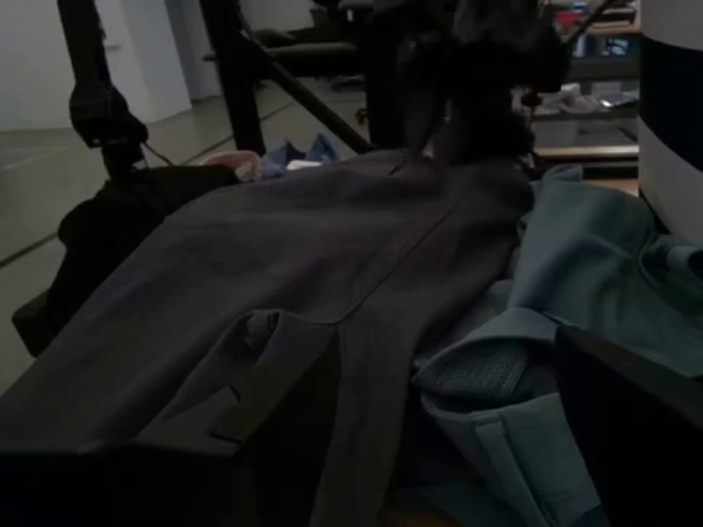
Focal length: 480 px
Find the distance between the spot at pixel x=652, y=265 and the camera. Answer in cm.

The camera is 29.2 centimetres from the spot at pixel x=652, y=265.

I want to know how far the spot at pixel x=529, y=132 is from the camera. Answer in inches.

I'd estimate 16.9 inches.

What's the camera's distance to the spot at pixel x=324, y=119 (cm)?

The camera is 75.4 centimetres from the spot at pixel x=324, y=119.

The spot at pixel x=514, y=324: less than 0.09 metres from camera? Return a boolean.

false

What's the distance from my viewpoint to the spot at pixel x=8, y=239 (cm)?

It's about 281.2 centimetres away.

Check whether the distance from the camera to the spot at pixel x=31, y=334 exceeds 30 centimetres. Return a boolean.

true

